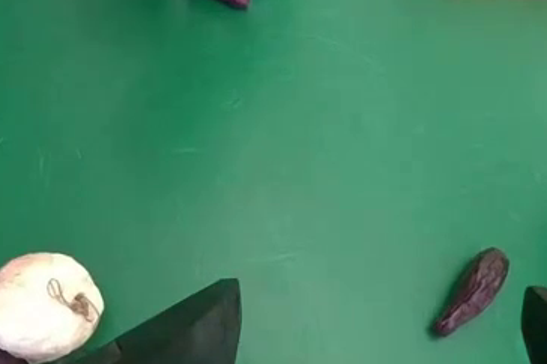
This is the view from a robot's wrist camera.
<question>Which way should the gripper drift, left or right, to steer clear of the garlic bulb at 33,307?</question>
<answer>Right.</answer>
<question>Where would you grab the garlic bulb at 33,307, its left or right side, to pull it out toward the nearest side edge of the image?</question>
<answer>Left.</answer>
